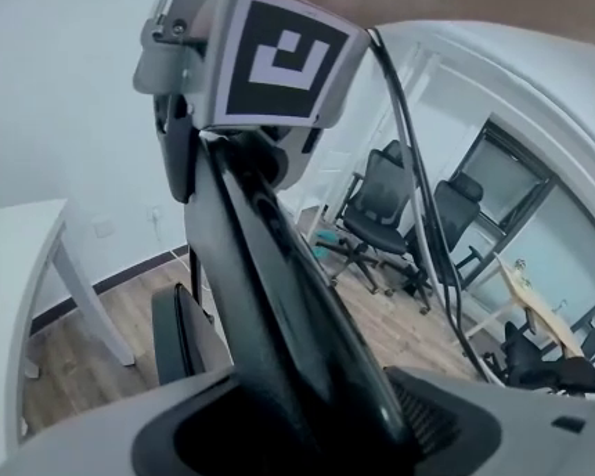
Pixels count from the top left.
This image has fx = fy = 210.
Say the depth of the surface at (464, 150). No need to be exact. 1.6 metres
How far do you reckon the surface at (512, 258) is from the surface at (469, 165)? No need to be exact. 1.2 metres
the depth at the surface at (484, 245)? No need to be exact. 1.8 metres
